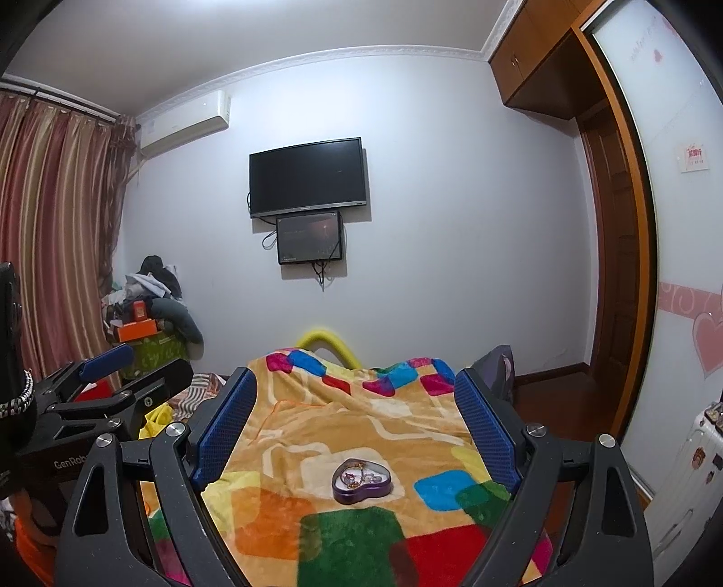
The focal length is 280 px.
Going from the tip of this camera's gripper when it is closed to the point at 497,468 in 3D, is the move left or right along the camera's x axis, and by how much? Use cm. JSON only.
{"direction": "right", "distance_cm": 5.7}

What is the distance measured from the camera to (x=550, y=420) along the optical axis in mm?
1251

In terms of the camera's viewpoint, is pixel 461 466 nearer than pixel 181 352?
Yes

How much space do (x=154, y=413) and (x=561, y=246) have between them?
7.926 ft

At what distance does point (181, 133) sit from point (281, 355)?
1.886 metres

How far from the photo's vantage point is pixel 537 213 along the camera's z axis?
5.071 feet

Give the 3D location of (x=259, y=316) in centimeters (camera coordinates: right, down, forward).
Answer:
(-62.0, 11.9, 179.3)

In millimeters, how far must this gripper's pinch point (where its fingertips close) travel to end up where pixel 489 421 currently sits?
66

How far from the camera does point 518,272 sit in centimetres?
161.9

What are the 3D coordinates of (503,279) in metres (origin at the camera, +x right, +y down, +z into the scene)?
(0.987, -0.125, 1.636)

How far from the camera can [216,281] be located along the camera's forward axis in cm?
178.4

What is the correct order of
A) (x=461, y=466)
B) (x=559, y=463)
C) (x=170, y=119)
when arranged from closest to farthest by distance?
(x=559, y=463) < (x=461, y=466) < (x=170, y=119)

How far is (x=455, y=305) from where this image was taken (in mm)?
1684

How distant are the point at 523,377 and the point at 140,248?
10.425 feet

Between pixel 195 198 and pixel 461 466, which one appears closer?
pixel 461 466

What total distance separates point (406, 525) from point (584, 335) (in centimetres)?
220.6

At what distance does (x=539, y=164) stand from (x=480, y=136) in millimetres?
491

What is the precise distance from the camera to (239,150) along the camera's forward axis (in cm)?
163.9

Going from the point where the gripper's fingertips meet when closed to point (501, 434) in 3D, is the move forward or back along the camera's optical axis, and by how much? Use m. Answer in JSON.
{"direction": "back", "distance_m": 0.040}

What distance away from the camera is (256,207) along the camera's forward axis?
1.616 metres

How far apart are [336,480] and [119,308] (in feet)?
6.325

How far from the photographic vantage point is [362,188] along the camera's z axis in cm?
155.9

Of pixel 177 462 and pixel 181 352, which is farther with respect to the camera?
pixel 181 352

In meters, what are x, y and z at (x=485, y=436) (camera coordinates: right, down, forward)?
(0.057, 0.059, 0.100)

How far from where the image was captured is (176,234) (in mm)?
1760

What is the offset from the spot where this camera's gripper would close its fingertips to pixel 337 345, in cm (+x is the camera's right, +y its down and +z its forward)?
(-9.6, 25.3, 160.1)

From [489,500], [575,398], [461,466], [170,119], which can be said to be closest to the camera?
[489,500]
